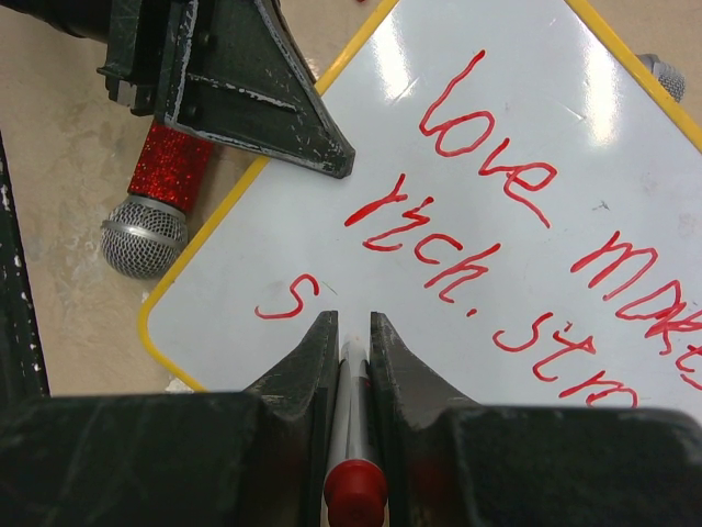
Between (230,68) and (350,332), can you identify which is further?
(350,332)

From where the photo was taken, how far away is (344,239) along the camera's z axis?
0.204m

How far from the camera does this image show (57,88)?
302mm

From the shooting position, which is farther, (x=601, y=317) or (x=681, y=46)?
(x=681, y=46)

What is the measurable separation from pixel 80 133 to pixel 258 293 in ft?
0.652

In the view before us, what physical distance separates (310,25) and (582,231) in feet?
0.848

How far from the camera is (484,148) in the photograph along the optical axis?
0.185 m

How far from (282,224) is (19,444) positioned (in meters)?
0.178

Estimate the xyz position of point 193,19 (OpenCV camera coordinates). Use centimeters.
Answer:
(-6.0, -9.1, 15.5)

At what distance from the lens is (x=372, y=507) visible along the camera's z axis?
68 millimetres

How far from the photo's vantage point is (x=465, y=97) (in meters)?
0.180

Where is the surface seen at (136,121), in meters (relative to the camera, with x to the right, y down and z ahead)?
(-0.160, -0.106, 0.305)

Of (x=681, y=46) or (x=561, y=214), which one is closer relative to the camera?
(x=561, y=214)

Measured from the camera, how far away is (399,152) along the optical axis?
0.621 ft

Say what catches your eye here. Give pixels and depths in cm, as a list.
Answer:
- red-capped marker (353, 440): 8.1 cm

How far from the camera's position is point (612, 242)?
0.192 m

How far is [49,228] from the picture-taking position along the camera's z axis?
291mm

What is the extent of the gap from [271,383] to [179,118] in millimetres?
132
